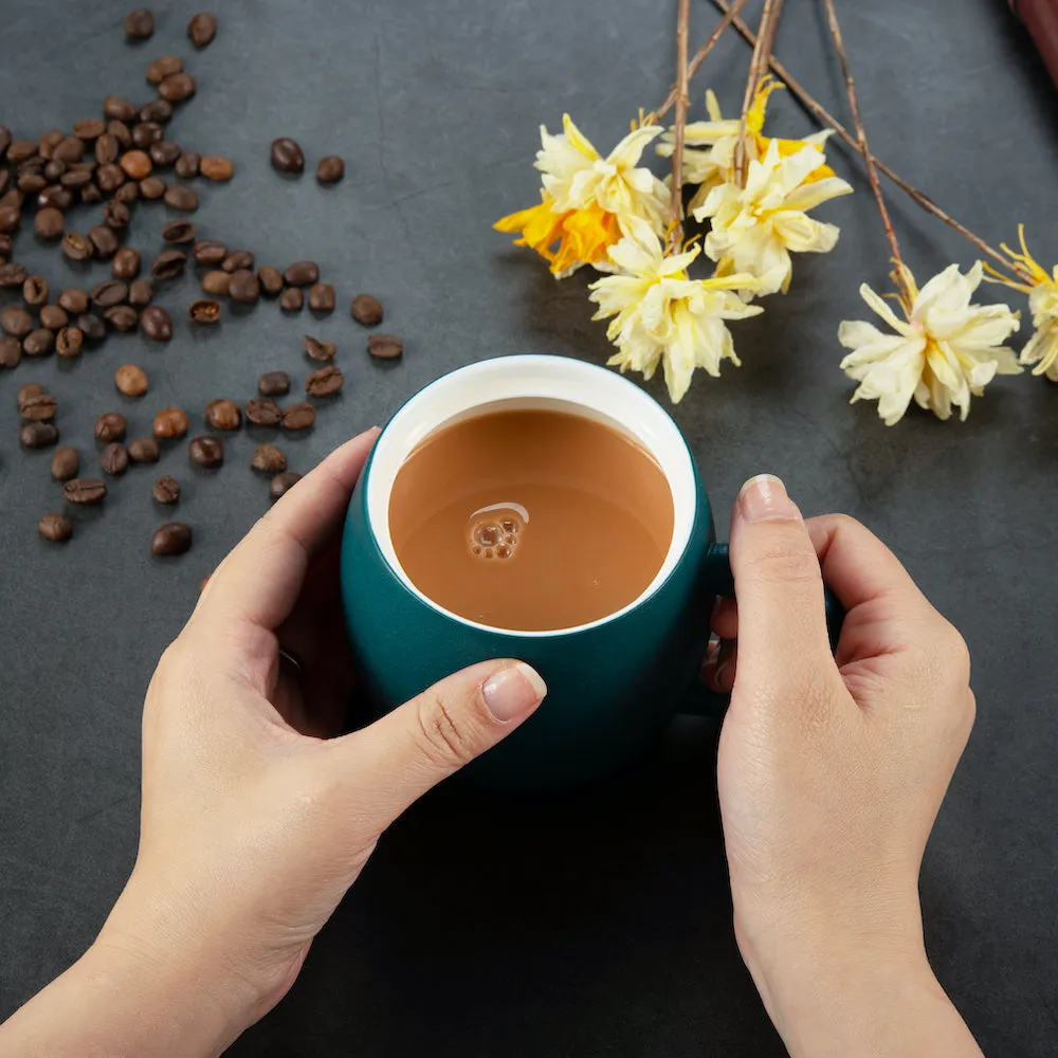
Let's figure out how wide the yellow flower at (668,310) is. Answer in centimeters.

5 centimeters

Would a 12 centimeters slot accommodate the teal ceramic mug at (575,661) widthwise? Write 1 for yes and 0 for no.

1

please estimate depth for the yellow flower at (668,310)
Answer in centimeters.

57 centimeters

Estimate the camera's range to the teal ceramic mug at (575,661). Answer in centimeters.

45 centimeters

